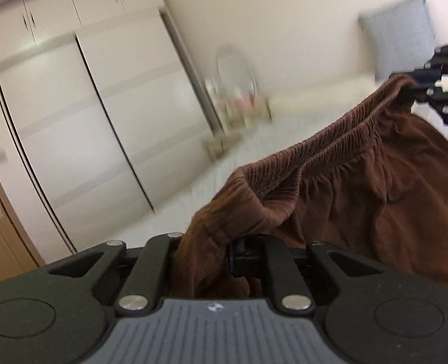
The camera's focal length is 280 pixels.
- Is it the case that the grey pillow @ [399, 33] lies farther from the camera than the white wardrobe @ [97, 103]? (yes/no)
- No.
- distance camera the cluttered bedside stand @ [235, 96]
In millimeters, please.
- About 2212 millimeters.
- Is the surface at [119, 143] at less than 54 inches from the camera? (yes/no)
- No.
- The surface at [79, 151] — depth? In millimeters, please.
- About 1986 millimeters.
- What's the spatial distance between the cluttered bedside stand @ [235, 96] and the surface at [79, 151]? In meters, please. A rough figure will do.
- About 1.36 meters.
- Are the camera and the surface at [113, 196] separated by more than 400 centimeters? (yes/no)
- No.
